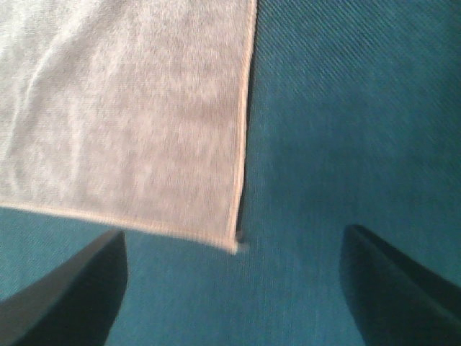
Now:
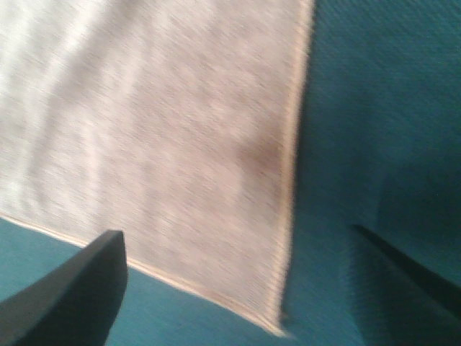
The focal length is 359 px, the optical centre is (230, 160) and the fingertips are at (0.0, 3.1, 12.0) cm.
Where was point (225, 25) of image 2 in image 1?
[196, 17]
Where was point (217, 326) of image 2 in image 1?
[185, 258]
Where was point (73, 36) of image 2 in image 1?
[67, 30]
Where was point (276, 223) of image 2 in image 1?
[234, 162]
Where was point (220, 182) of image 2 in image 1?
[190, 135]
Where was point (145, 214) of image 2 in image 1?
[124, 174]
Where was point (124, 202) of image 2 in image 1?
[104, 166]
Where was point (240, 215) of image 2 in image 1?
[206, 160]
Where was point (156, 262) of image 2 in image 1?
[132, 213]
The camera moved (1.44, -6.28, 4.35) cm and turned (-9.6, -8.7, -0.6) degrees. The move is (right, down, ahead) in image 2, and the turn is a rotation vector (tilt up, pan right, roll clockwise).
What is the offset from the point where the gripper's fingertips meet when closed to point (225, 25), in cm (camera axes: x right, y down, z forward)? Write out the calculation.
Match in image 1: (196, 17)
Lens distortion: small
Corrected for the turn = (196, 17) rotated by (9.6, 8.7, 0.6) degrees = (252, -58)
Parallax in y = -58 - 25 = -83 px
Pixels from centre = -58 - 160 = -218 px
Depth = (focal length × move down - pixels from centre × move ahead) / parallax = (359 × (-6.28) - (-218) × 4.35) / (-83) = (-2254.52 - (-948.3)) / (-83) = -1306.22 / (-83) = 15.7 cm
Right of the camera = (x - centre x) × depth / focal length = (225 - 230) × 15.7 / 359 = -0.2 cm
Down from the camera = (y - centre y) × depth / focal length = (25 - 160) × 15.7 / 359 = -5.9 cm
From the fingertips = (right, down, depth) - fingertips = (-0.2, -5.9, 15.7) - (0.0, 3.1, 12.0) = (-0.2, -9.0, 3.7) cm
Would the fingertips close on that exact spot? no
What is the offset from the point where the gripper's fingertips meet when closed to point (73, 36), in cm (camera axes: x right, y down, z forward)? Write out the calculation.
Match in image 1: (67, 30)
Lens distortion: small
Corrected for the turn = (67, 30) rotated by (9.6, 8.7, 0.6) degrees = (121, -35)
Parallax in y = -35 - 36 = -71 px
Pixels from centre = -35 - 160 = -195 px
Depth = (focal length × move down - pixels from centre × move ahead) / parallax = (359 × (-6.28) - (-195) × 4.35) / (-71) = (-2254.52 - (-848.25)) / (-71) = -1406.27 / (-71) = 19.8 cm
Right of the camera ≈ -8.5 cm
Down from the camera ≈ -6.7 cm
From the fingertips = (right, down, depth) - fingertips = (-8.5, -6.7, 19.8) - (0.0, 3.1, 12.0) = (-8.5, -9.8, 7.8) cm
Would the fingertips close on that exact spot? no
